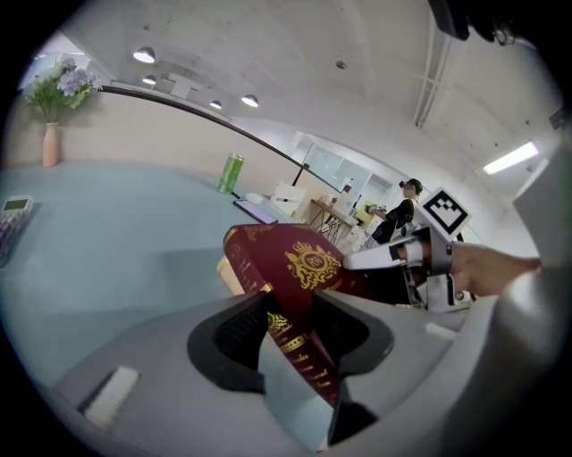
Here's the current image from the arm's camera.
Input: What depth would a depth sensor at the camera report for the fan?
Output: I can't spot any fan.
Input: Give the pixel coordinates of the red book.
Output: <299, 263>
